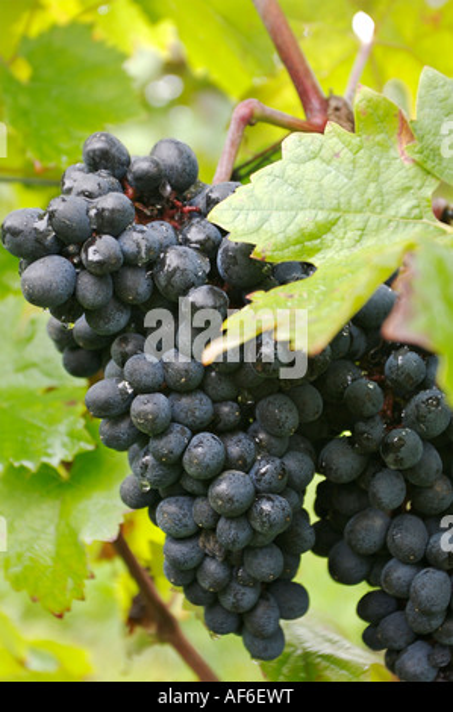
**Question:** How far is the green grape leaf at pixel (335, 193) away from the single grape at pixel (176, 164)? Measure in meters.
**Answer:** 0.048m

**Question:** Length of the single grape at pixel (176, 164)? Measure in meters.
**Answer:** 0.016m

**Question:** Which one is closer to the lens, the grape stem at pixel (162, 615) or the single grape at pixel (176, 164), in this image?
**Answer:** The single grape

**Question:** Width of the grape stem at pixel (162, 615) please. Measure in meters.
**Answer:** 0.007m

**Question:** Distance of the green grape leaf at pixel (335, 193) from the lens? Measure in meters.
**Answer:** 0.347m

